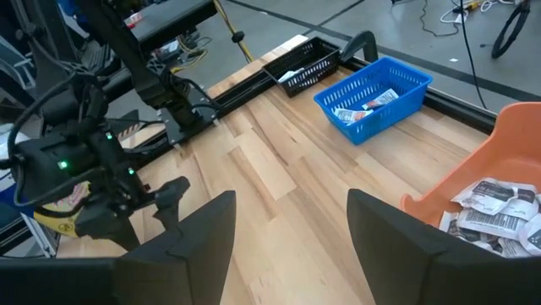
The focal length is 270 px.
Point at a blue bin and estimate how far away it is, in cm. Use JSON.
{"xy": [385, 74], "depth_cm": 49.7}
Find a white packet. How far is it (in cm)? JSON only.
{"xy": [500, 224], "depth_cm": 27.4}
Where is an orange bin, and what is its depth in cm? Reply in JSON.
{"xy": [505, 159], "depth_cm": 33.0}
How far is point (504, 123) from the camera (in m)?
0.306
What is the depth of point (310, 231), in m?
0.375
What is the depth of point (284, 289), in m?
0.336
